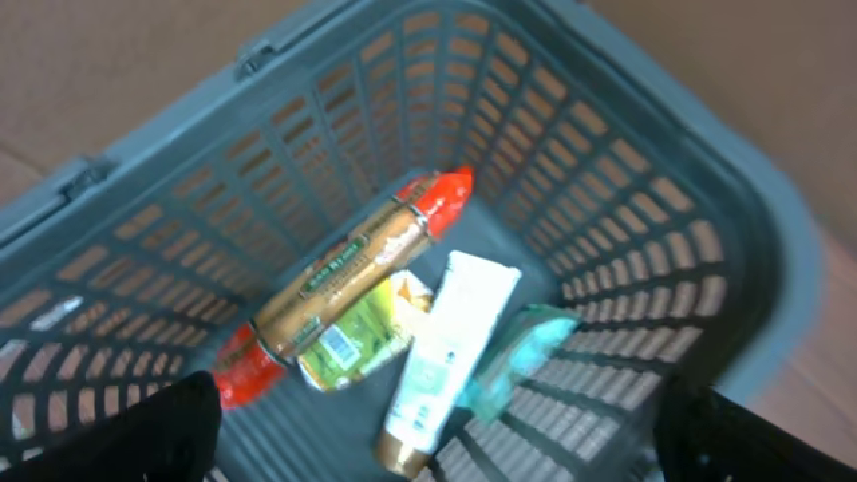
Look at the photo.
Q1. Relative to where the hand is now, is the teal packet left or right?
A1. Right for the teal packet.

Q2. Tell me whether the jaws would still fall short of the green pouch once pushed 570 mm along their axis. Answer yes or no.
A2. no

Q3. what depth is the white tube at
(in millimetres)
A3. The white tube sits about 408 mm away.

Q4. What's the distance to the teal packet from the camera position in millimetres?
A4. Maybe 384 mm.

